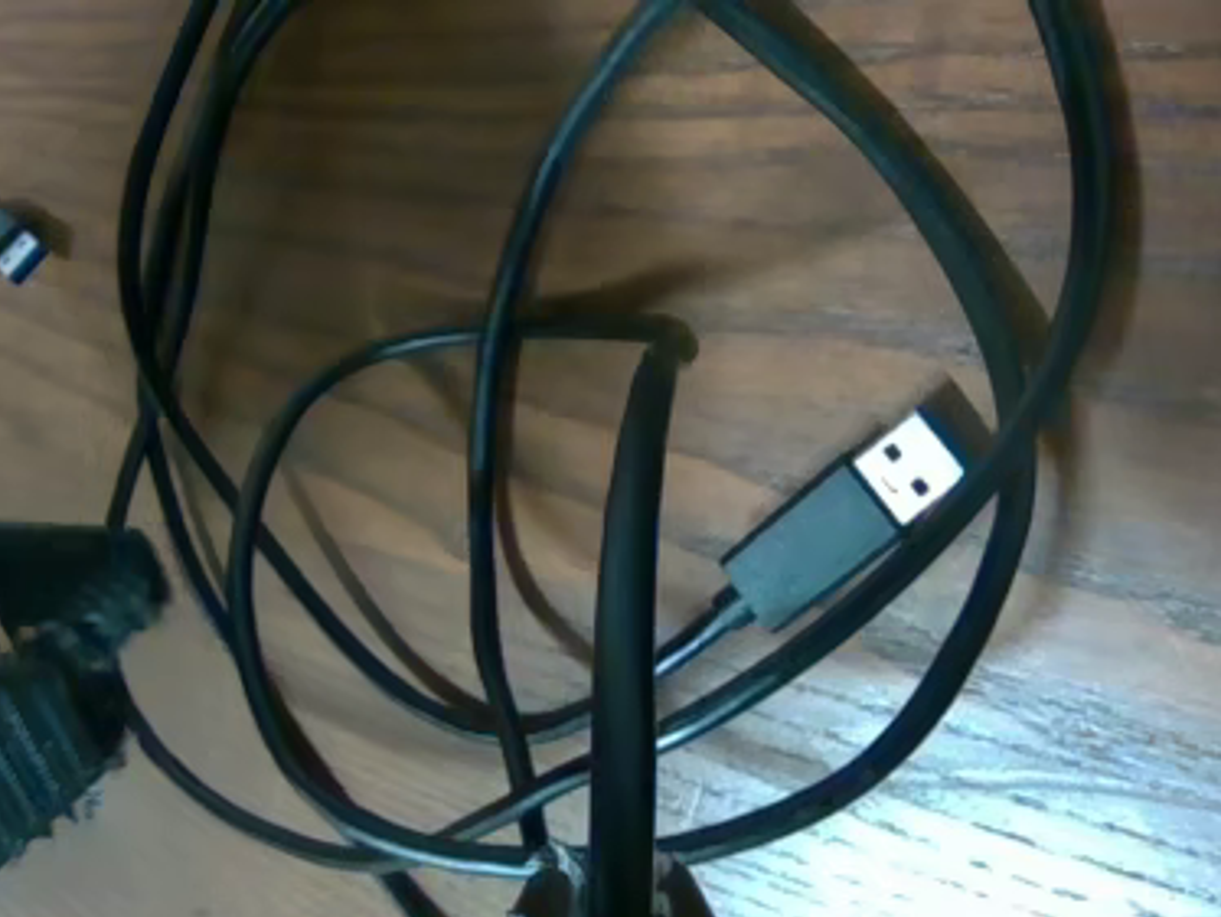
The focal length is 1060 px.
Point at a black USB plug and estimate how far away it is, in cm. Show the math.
Pixel: (837, 523)
Opposite edges: (744, 602), (946, 436)
Size in pixels = √((946 − 744)² + (602 − 436)²) = 261 px
Physical size ≈ 3.9 cm
Depth = focal length × physical size ÷ size in pixels = 1060 × 3.9 ÷ 261 = 15.8 cm
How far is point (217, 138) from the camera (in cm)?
22.7
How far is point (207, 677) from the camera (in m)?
0.270
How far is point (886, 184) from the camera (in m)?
0.147
